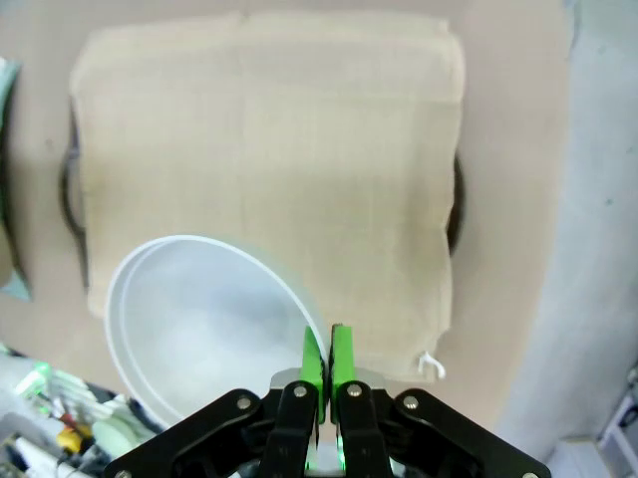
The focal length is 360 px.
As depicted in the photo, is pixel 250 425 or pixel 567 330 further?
pixel 567 330

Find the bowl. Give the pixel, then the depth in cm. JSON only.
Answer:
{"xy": [204, 318], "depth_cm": 18.9}

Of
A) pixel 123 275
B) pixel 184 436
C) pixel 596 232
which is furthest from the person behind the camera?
pixel 596 232

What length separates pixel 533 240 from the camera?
0.30m

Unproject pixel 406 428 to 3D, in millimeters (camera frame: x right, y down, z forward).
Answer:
(28, 52, 95)

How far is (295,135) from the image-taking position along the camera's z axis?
0.33 metres

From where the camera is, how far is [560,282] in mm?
1037

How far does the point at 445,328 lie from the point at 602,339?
1.24 metres

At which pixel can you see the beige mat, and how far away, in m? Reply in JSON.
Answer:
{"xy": [270, 148], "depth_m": 0.339}

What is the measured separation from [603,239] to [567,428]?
2.891 ft

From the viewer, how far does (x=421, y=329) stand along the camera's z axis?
352 millimetres

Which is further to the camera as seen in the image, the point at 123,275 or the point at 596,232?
the point at 596,232

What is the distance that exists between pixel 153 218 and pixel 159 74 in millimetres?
166

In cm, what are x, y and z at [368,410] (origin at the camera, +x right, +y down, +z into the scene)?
(1.6, 4.5, 9.5)

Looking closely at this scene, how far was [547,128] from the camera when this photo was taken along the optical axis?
27.0cm

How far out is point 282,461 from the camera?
76 mm

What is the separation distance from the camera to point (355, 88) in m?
0.30

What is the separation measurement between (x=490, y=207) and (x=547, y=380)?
1268 millimetres

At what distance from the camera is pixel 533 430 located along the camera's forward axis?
4.040ft
